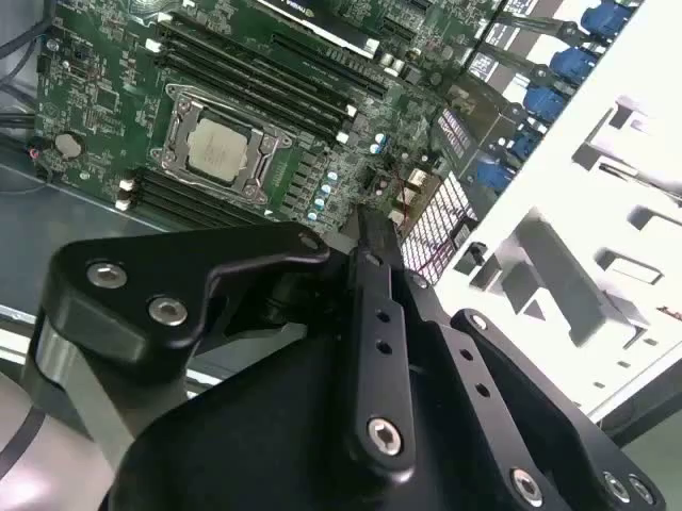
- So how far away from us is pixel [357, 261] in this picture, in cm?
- 12.3 centimeters
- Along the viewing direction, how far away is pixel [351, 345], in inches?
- 3.3 inches
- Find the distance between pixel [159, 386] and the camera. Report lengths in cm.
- 7.3 centimeters
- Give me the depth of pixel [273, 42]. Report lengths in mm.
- 299 millimeters
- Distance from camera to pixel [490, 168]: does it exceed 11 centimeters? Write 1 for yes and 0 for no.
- 1
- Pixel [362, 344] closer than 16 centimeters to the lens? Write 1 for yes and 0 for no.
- 1
